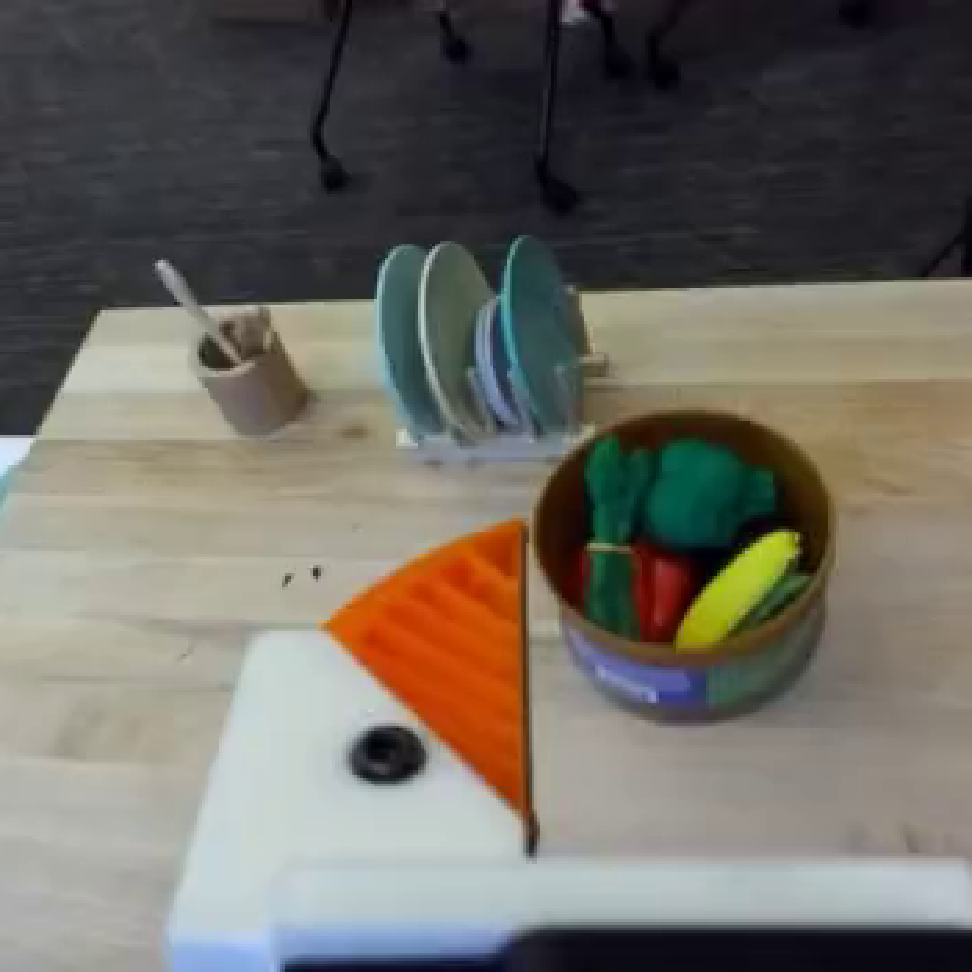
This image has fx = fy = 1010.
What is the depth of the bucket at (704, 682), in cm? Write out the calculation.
True span ~ 15.1 cm
Edge pixels: (685, 411), (685, 718)
Span in the image = 718 - 411 = 307 px
Distance = focal length * true span / span in the image = 1010 * 15.1 / 307 = 49.7 cm
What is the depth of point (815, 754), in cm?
49.2
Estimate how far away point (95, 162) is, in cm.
269.2
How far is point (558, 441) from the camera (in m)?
0.62
